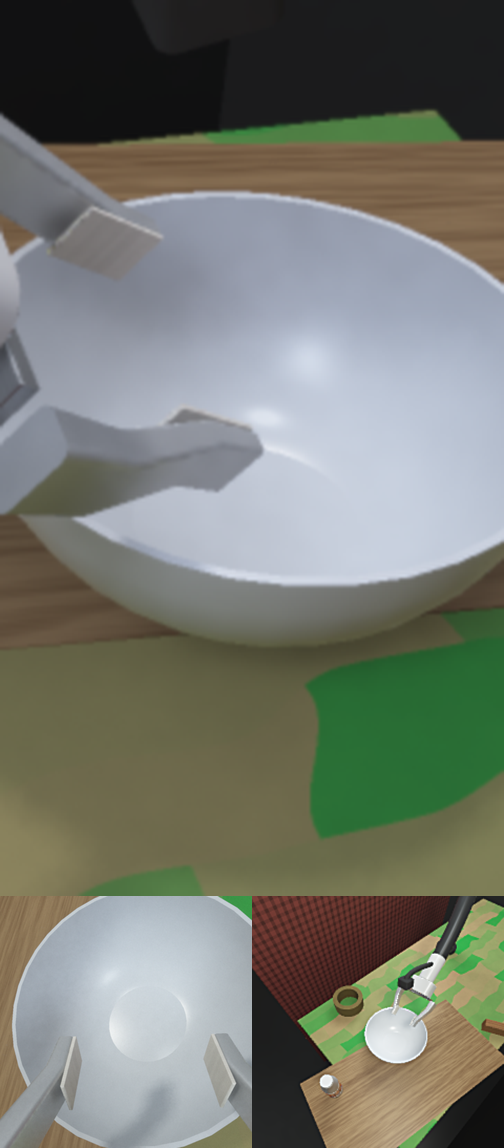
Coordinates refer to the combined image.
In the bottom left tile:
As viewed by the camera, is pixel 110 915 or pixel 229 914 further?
pixel 110 915

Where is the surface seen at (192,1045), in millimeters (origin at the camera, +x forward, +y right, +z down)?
(195, 60, 21)

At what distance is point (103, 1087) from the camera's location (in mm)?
187

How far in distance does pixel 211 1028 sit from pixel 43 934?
232 mm

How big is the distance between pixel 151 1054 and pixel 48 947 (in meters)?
0.130

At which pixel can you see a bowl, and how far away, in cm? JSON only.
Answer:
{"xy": [150, 1013], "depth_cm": 21.5}

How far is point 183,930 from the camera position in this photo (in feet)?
0.616

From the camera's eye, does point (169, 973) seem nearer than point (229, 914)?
No

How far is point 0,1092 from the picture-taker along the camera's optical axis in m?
0.239

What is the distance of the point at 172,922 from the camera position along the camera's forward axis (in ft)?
0.616

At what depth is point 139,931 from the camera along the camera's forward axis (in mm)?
202

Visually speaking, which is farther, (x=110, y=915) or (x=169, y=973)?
(x=169, y=973)

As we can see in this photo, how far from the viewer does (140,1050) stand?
0.684ft

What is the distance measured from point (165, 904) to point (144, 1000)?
0.086m

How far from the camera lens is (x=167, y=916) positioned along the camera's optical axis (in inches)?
7.29

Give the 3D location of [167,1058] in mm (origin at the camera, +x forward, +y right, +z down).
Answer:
(200, 38, 34)

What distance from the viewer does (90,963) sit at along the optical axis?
0.701 feet

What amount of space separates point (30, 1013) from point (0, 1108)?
0.125 metres
